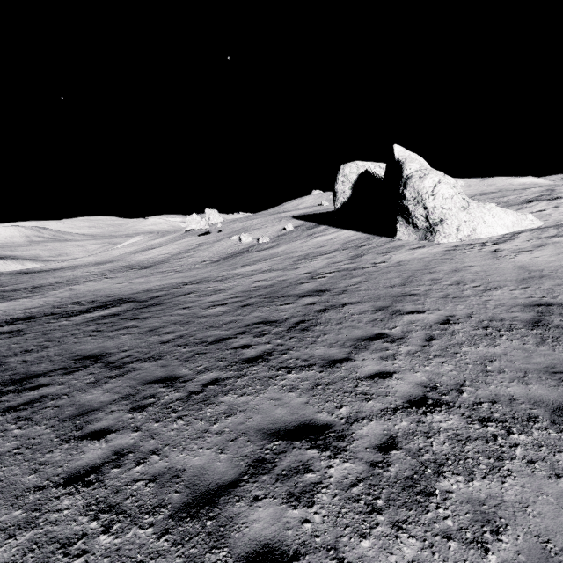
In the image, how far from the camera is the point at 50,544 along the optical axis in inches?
134

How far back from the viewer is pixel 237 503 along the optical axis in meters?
3.66

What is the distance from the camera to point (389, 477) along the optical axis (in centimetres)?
382

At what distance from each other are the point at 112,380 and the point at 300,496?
246 inches

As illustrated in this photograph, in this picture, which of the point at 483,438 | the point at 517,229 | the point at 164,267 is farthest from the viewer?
the point at 164,267

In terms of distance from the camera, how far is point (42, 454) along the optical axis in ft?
16.4

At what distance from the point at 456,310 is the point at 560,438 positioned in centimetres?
554

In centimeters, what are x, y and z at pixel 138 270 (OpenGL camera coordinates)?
(-1934, 149, -3809)

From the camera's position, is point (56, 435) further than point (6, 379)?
No

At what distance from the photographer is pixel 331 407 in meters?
5.32

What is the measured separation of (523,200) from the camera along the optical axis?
84.0 feet

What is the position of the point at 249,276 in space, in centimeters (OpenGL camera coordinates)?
(-235, 35, -2058)

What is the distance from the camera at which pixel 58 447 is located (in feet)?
16.9

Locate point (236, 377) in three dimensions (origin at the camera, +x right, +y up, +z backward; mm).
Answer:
(-1103, -2346, -6855)

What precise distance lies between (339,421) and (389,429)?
0.81 metres

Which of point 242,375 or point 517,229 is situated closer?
point 242,375

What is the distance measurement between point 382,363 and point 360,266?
11321 millimetres

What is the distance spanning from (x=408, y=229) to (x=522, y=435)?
19.2 metres

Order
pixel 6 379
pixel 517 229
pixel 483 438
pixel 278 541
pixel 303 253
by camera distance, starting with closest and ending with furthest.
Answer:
pixel 278 541
pixel 483 438
pixel 6 379
pixel 517 229
pixel 303 253

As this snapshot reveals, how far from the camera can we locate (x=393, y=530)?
10.4 feet

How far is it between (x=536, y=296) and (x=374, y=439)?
357 inches

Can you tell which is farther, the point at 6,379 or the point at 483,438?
the point at 6,379

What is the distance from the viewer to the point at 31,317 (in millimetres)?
19328
